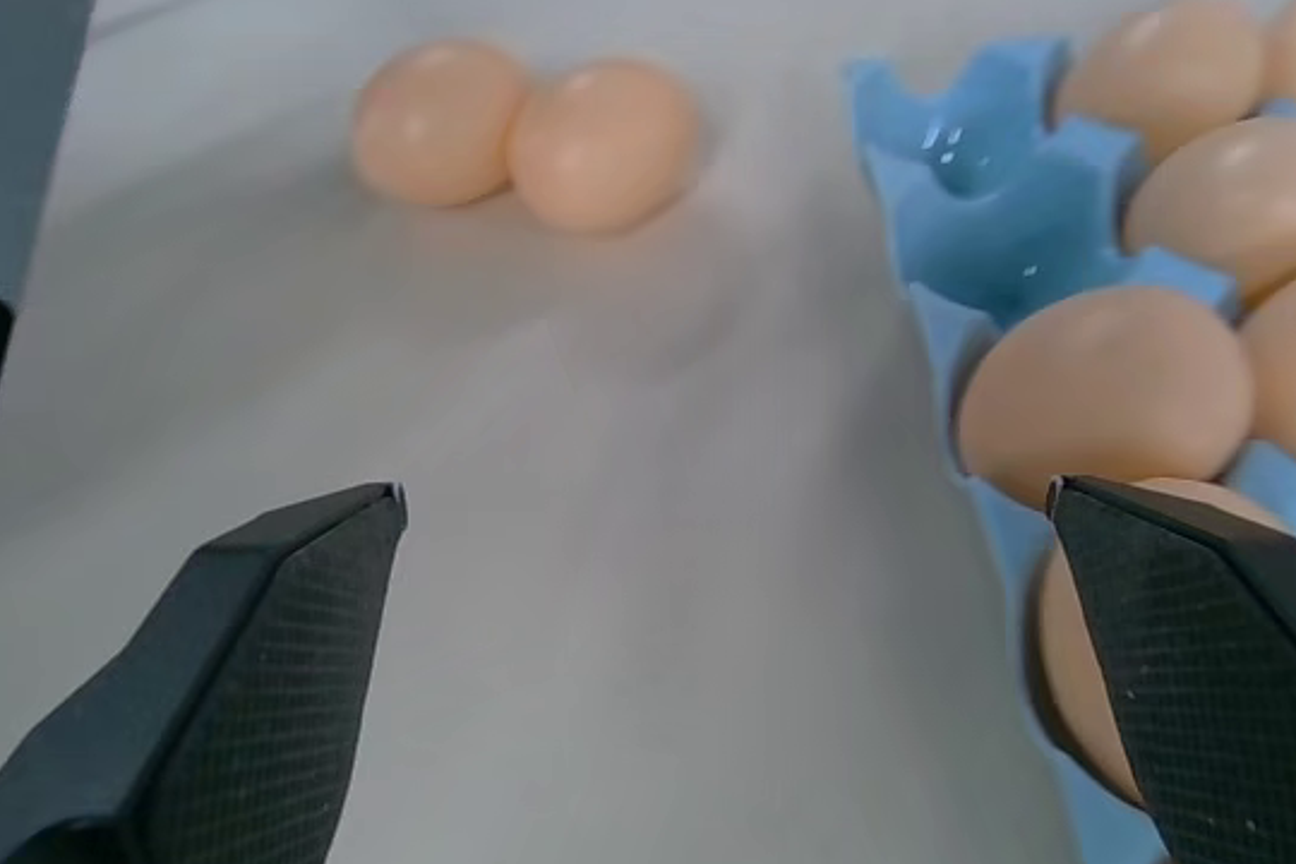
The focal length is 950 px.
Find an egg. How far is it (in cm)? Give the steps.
Location: (1122, 385)
Endpoints: (954, 420), (1246, 366)
Apparent span = sqrt((1246 - 954)^2 + (420 - 366)^2) = 297 px
Real span: about 4.9 cm
Depth = focal length * real span / apparent span = 950 * 4.9 / 297 = 15.7 cm
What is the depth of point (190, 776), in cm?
5.8
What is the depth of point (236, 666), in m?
0.064
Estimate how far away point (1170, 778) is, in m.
0.080
